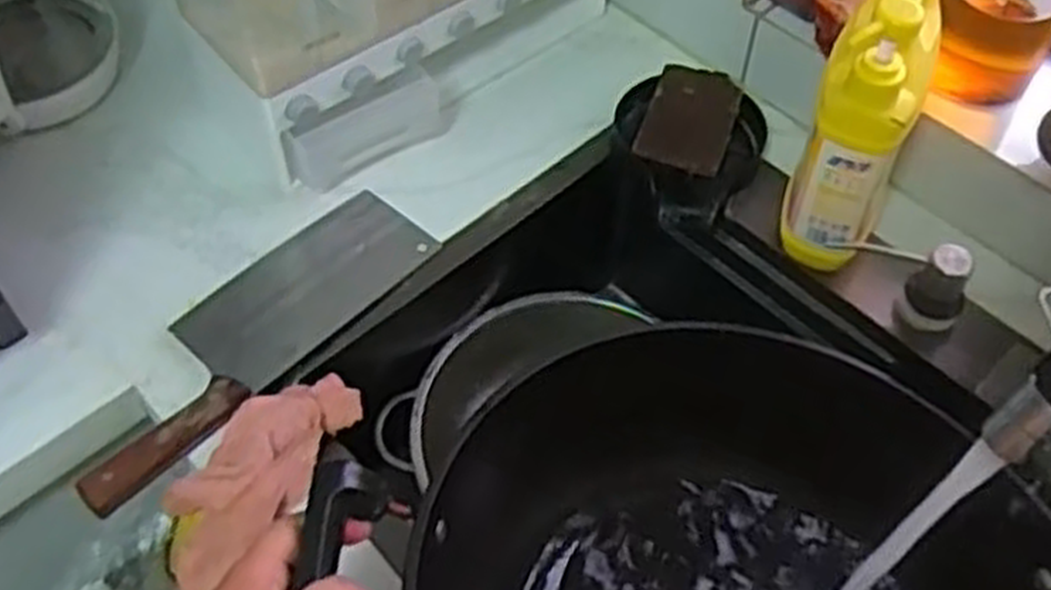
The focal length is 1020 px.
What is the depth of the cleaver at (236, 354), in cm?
74.2
